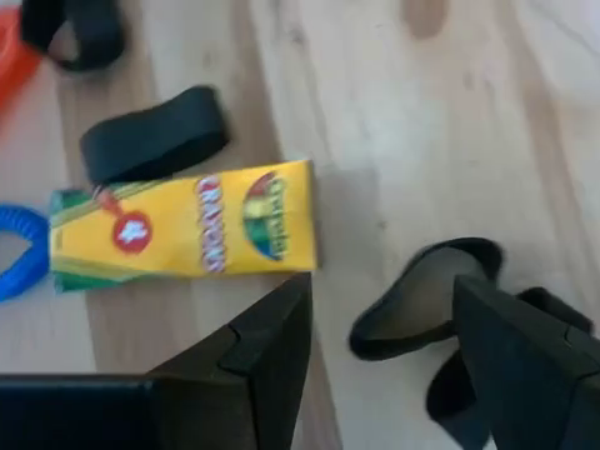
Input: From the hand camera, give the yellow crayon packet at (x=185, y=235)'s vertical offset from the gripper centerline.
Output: Up 0.3 in.
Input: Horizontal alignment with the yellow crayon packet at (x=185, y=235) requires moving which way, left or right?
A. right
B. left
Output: B
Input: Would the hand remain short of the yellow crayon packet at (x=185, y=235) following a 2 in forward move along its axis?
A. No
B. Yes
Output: A
